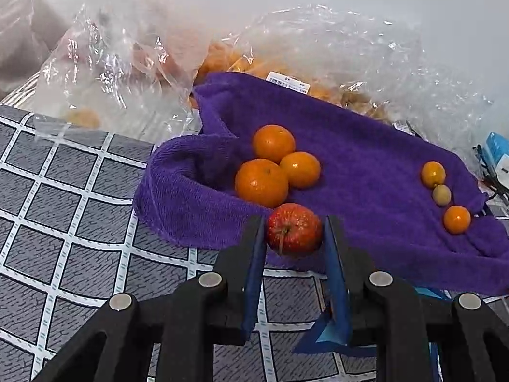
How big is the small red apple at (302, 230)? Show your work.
Real span ≈ 2.1 cm
Opposite edges: (267, 229), (322, 231)
Span in pixels = √((322 − 267)² + (231 − 229)²) = 55 px
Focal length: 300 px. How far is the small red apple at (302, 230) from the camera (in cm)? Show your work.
Depth = focal length × real span / span in pixels = 300 × 2.1 / 55 = 11.5 cm
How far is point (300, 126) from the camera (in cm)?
34.7
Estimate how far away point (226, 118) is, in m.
0.264
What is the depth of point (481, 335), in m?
0.051
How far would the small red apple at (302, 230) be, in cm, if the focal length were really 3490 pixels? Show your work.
Depth = focal length × real span / span in pixels = 3490 × 2.1 / 55 = 133.3 cm
